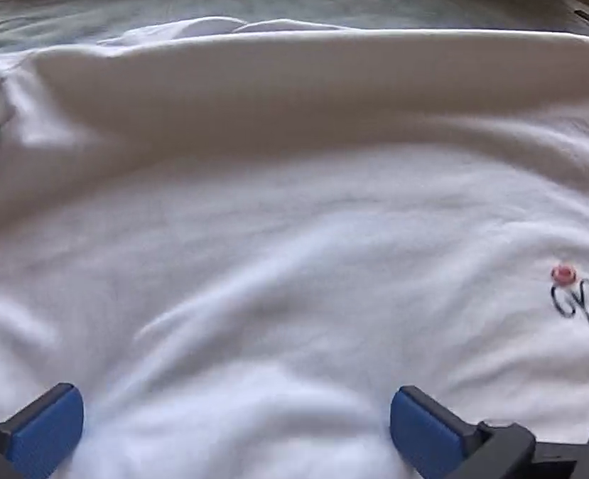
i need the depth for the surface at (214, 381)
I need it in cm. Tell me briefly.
The range from the camera to the surface at (214, 381) is 14.9 centimeters.
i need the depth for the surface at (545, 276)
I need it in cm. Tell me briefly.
The range from the camera to the surface at (545, 276) is 19.6 centimeters.
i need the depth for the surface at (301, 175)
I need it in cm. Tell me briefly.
The range from the camera to the surface at (301, 175) is 22.7 centimeters.
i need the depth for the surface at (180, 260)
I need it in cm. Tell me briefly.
The range from the camera to the surface at (180, 260) is 18.5 centimeters.
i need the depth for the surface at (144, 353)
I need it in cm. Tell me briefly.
The range from the camera to the surface at (144, 353) is 15.4 centimeters.
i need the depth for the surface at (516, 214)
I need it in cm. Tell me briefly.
The range from the camera to the surface at (516, 214) is 22.3 centimeters.
